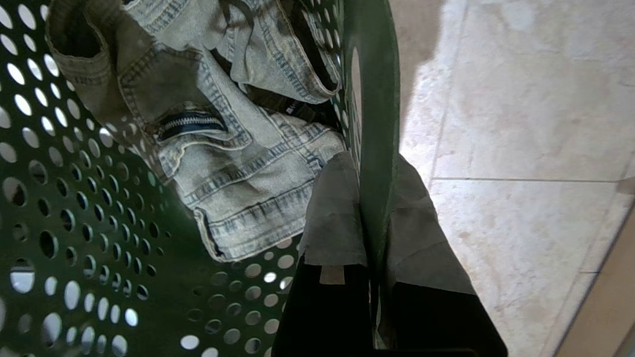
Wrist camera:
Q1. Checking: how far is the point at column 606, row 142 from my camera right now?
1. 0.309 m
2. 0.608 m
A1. 2

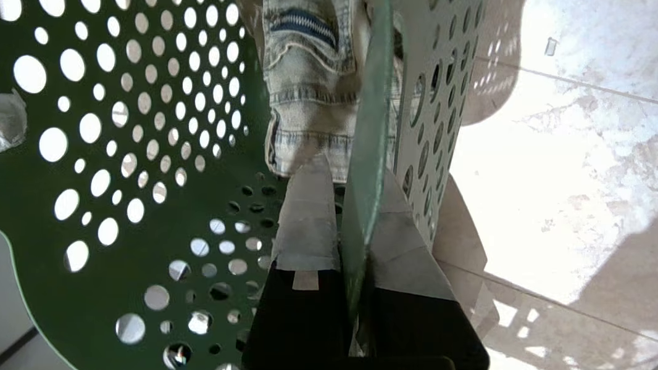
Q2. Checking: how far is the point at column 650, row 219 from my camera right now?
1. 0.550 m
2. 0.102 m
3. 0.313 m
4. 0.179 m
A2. 1

